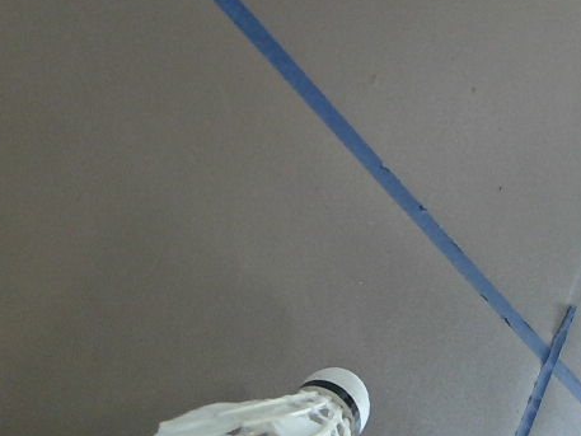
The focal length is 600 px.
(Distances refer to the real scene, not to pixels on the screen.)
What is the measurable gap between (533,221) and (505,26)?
118 millimetres

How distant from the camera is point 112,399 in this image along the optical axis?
8.35 inches

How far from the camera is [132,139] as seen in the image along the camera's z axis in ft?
0.732

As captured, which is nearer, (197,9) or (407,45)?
(197,9)

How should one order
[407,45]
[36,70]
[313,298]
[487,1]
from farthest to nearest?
[487,1]
[407,45]
[313,298]
[36,70]

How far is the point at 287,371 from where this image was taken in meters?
0.253

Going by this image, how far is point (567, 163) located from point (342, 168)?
0.185m

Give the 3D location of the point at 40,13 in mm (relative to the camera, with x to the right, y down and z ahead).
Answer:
(-86, -70, 208)

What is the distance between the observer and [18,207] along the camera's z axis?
0.656 ft

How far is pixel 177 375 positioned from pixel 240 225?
6.4 cm

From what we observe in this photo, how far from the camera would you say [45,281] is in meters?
0.203

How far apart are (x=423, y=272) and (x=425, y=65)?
0.108 meters

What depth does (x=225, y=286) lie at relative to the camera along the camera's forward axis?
24.0 cm

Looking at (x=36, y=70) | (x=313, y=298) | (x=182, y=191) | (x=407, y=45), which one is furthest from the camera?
(x=407, y=45)

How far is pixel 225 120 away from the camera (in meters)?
0.245

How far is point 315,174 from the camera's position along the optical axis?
0.880 feet

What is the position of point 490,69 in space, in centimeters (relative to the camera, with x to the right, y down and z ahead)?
(11.5, -8.6, 34.3)

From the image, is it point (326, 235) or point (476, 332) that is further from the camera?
point (476, 332)

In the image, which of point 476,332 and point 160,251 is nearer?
point 160,251

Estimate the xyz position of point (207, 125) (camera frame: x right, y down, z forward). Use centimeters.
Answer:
(-3.3, -3.7, 24.1)

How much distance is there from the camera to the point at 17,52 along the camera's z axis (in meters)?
0.203

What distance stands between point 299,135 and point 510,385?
0.622ft

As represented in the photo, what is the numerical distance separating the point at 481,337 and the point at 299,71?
17.2 centimetres
